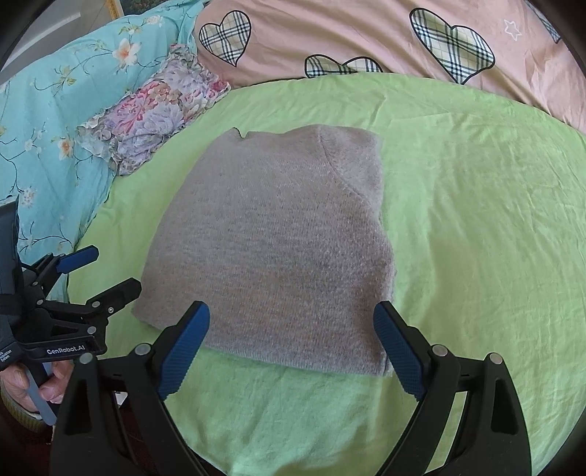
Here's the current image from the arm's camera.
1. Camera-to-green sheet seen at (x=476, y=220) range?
~0.181 m.
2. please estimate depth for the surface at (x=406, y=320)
~0.154 m.
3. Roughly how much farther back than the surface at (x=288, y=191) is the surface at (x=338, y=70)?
~0.249 m.
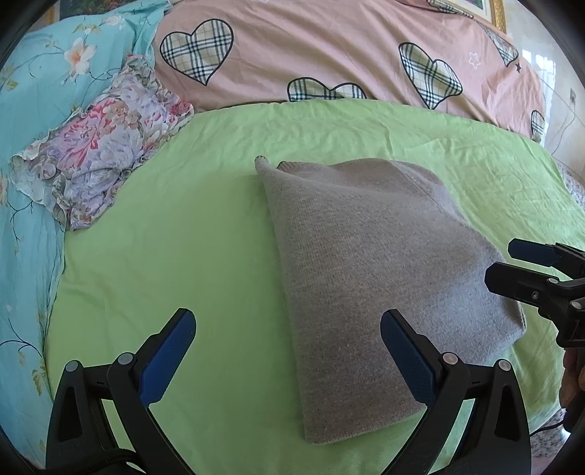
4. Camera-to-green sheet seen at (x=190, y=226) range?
~0.272 m.
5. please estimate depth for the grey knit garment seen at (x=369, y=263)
~0.154 m.
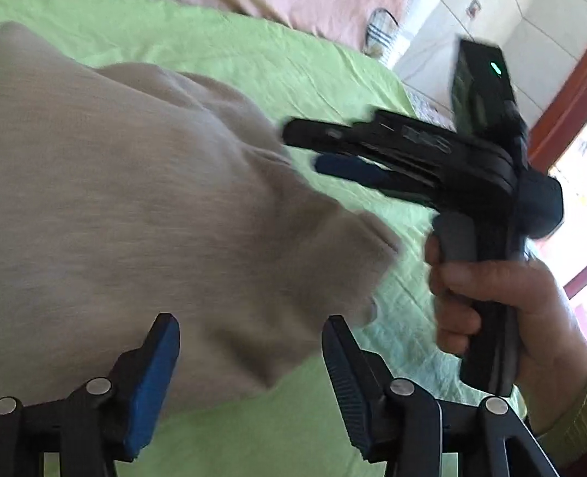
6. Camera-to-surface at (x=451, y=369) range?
~0.240 m.
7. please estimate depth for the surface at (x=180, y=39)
~0.365 m.
